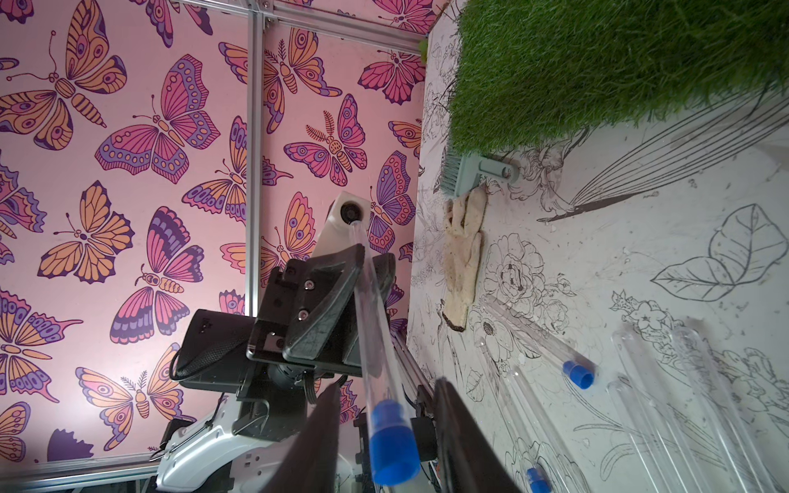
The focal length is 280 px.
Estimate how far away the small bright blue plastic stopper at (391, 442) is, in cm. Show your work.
Actual size ≈ 1.6 cm
Opposite edges: (369, 446), (414, 439)
Apparent size = √((414 − 369)² + (446 − 439)²) = 46 px
Depth = focal length × actual size ÷ apparent size = 280 × 1.6 ÷ 46 = 9.7 cm
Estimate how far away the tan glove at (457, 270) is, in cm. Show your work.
Actual size ≈ 20.7 cm
Opposite edges: (451, 328), (466, 193)
Apparent size = √((466 − 451)² + (328 − 193)²) = 136 px
Depth = focal length × actual size ÷ apparent size = 280 × 20.7 ÷ 136 = 42.6 cm
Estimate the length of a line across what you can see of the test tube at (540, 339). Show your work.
Actual size ≈ 15.8 cm
Opposite edges: (484, 295), (593, 381)
Apparent size = √((593 − 484)² + (381 − 295)²) = 139 px
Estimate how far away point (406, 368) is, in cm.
71.3
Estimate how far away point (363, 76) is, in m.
0.705
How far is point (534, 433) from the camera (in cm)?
29.7
